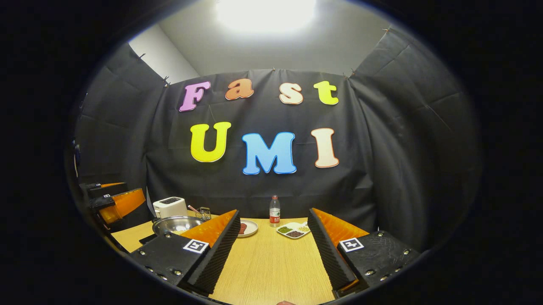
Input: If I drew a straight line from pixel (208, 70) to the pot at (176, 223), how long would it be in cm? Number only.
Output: 273.1
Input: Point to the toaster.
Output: (169, 206)
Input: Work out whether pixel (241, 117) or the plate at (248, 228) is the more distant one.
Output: pixel (241, 117)
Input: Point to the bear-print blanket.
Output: no bear-print blanket in view
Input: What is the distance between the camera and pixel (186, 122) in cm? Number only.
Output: 89.9
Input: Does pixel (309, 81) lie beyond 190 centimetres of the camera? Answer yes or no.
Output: no
